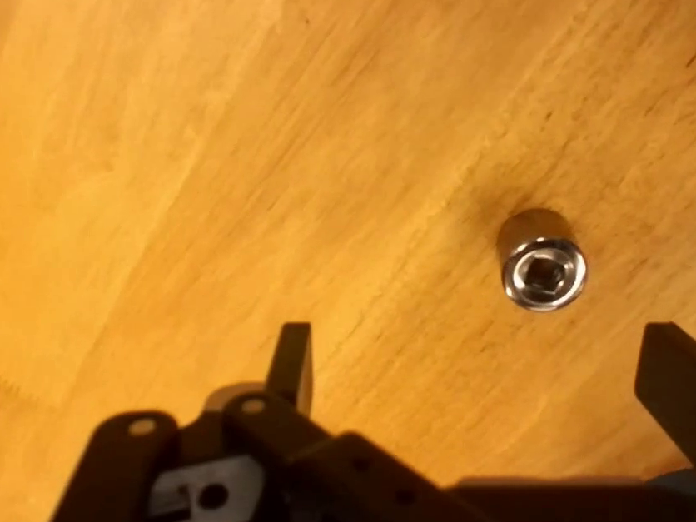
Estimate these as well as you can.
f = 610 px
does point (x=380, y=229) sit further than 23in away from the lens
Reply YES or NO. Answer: NO
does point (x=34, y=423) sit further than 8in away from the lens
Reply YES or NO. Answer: YES
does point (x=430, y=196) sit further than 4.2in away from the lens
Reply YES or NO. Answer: YES
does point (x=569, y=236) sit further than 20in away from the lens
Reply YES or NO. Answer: NO
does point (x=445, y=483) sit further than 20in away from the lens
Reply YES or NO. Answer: NO
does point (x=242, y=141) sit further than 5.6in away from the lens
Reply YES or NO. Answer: YES
